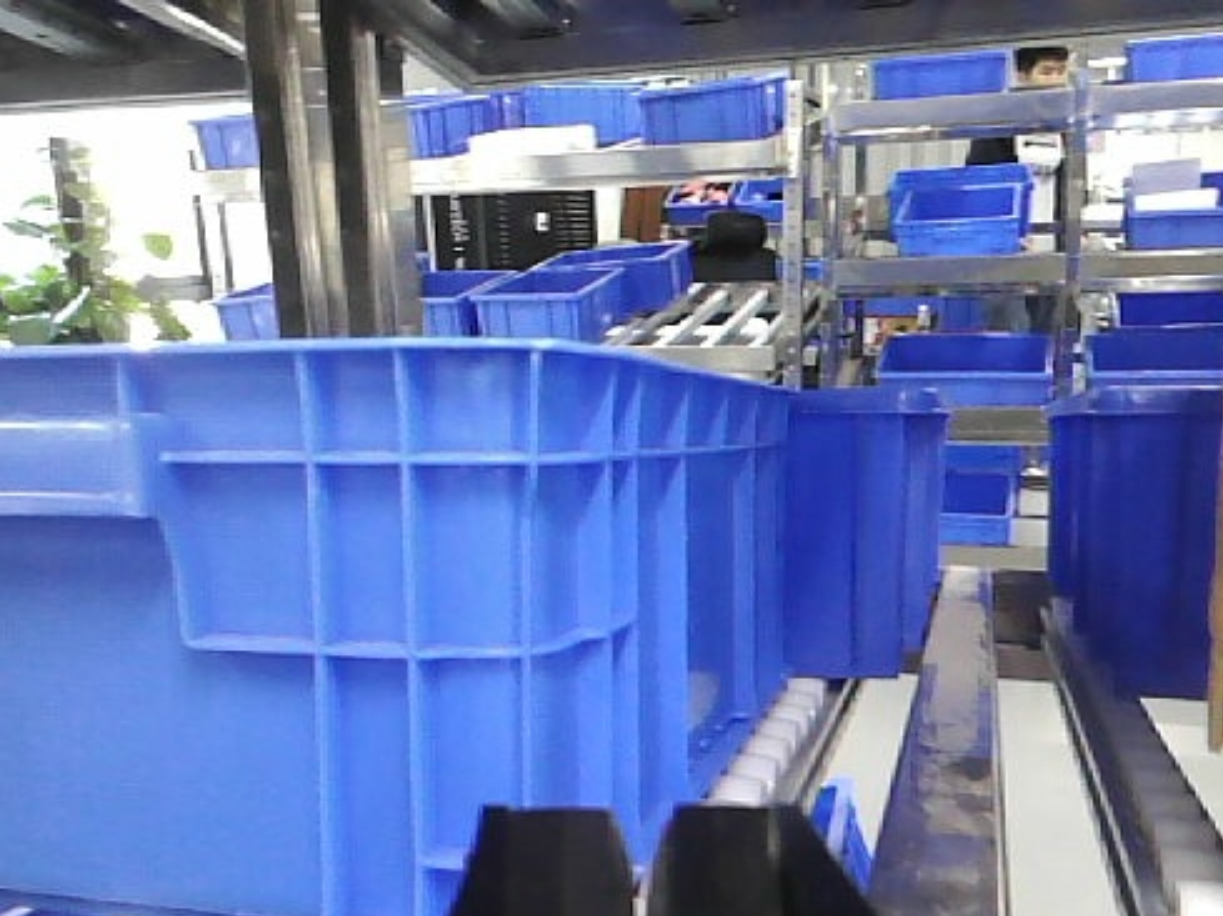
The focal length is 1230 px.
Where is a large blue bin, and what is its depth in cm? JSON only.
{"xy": [866, 444], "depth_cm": 71.2}
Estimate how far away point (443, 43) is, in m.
1.02
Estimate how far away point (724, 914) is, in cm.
9.7
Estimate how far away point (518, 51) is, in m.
1.06
